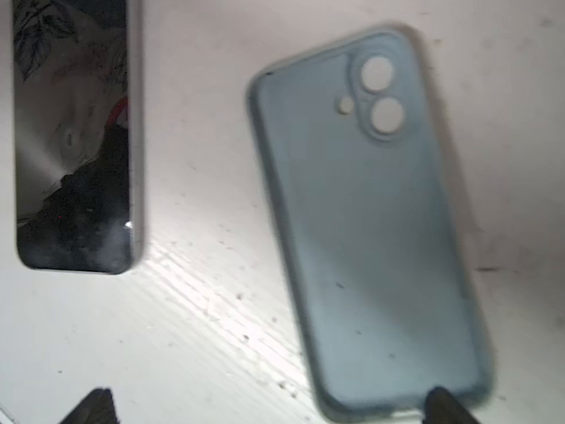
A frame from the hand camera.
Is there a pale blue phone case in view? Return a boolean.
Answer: True
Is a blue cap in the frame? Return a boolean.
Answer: False
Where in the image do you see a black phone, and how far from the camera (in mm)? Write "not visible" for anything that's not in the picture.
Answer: (77, 115), 199 mm
